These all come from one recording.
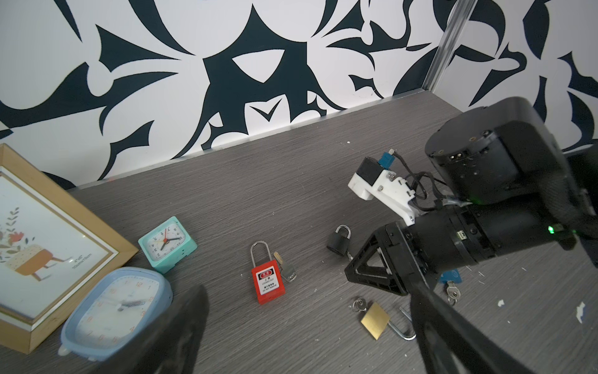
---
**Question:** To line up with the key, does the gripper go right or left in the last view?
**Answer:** right

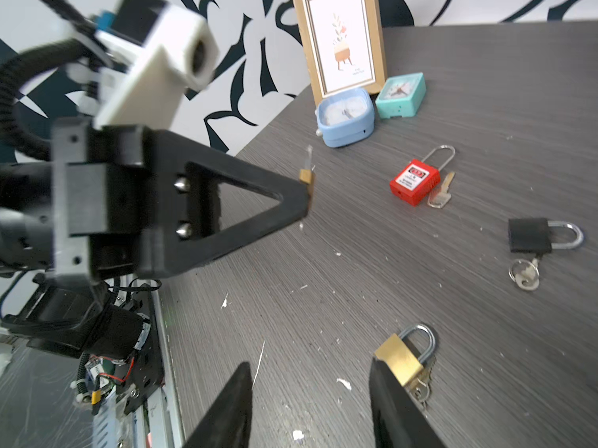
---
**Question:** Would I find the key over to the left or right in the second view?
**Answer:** right

